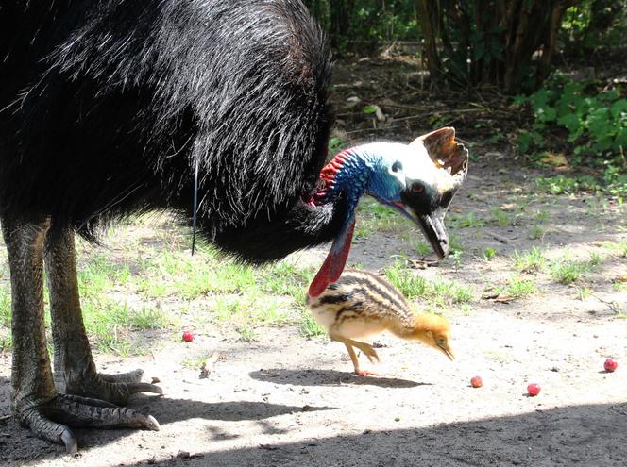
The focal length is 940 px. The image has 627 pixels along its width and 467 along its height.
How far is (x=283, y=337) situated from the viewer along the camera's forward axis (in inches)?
174

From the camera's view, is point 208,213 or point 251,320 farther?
point 251,320

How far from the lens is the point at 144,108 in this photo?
292 cm

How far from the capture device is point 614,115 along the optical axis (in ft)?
23.9

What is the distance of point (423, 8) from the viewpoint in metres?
8.47

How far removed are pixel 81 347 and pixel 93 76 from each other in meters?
1.30

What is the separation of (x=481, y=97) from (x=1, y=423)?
19.3ft

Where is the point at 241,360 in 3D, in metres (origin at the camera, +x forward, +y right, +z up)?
(4.17, -0.32, -0.57)

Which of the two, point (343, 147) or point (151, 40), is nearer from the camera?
point (151, 40)

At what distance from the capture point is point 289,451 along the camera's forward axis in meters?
3.31

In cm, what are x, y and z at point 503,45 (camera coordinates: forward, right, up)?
(820, 166, 164)

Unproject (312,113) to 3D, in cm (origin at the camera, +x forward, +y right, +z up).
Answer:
(320, 0, 41)

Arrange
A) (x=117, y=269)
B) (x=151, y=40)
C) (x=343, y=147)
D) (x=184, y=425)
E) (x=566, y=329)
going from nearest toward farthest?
1. (x=151, y=40)
2. (x=184, y=425)
3. (x=566, y=329)
4. (x=117, y=269)
5. (x=343, y=147)

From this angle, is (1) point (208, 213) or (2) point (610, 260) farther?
(2) point (610, 260)

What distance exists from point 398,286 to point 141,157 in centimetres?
216

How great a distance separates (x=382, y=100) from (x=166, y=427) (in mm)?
5608

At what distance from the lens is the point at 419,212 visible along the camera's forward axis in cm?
339

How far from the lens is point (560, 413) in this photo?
3.52 m

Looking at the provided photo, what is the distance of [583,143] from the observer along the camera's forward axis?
24.5 ft

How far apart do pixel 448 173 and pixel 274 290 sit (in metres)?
1.72

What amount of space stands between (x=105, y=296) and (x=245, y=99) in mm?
2124

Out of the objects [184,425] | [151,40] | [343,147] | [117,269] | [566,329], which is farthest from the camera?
[343,147]

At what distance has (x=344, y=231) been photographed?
339cm
